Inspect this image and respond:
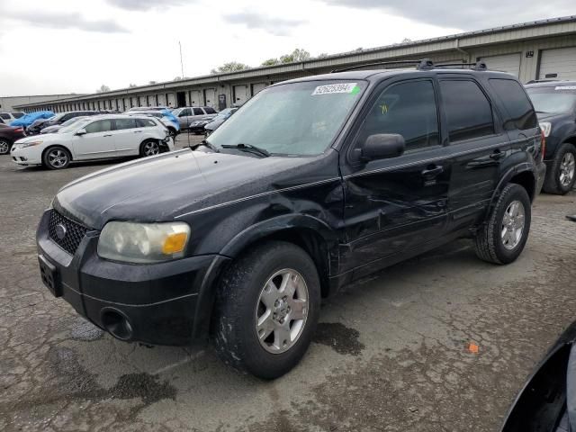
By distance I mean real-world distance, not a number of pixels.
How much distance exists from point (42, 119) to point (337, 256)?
2941 centimetres

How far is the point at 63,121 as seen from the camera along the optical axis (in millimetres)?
23750

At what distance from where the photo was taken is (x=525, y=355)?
3000mm

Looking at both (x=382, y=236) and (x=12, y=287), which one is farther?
(x=12, y=287)

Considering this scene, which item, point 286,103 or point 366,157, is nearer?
point 366,157

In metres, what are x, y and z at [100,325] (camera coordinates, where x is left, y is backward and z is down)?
(1.01, -2.47, 0.59)

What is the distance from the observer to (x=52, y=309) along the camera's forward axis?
386 cm

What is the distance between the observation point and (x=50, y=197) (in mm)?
9008

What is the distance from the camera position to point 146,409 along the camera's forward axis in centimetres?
257

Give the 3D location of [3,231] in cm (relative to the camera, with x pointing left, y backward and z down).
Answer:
(396, -639, 22)

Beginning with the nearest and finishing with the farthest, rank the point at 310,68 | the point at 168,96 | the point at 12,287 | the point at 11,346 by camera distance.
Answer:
the point at 11,346, the point at 12,287, the point at 310,68, the point at 168,96

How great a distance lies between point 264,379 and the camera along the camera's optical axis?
8.92 ft

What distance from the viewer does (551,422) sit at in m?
1.51

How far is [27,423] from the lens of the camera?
8.11 ft

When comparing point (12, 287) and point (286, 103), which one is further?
point (12, 287)

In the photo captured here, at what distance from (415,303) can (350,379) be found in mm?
1249

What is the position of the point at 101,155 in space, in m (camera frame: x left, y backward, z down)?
(5.72, -14.10, -1.86)

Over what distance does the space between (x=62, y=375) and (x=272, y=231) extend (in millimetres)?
1651

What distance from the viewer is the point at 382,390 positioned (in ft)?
8.78

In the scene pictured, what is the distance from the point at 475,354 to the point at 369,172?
54.9 inches

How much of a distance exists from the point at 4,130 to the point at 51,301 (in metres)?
18.4

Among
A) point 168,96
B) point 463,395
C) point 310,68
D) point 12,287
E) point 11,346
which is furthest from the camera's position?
point 168,96

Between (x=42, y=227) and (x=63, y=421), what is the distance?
4.26ft
